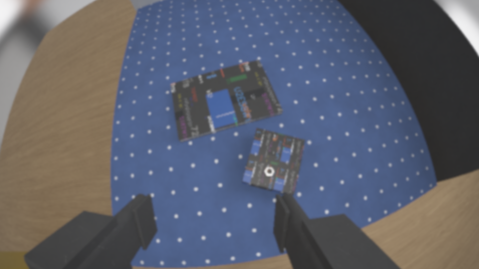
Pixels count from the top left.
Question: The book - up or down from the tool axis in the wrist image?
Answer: up

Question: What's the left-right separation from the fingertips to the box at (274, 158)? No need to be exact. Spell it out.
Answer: right by eighty millimetres

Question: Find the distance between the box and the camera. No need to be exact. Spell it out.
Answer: three hundred three millimetres

